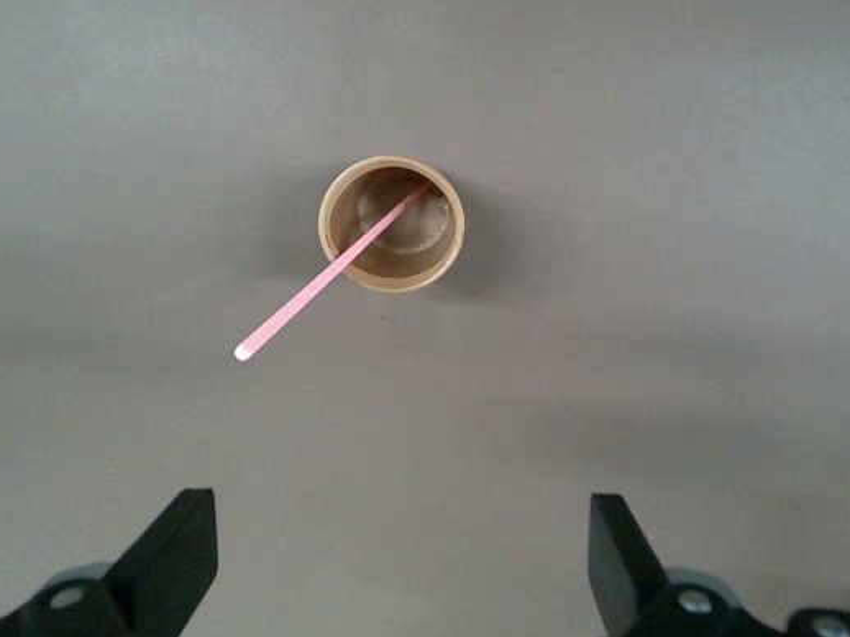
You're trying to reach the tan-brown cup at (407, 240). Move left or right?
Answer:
left
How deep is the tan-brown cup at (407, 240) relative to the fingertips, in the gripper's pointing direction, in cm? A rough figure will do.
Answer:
approximately 33 cm
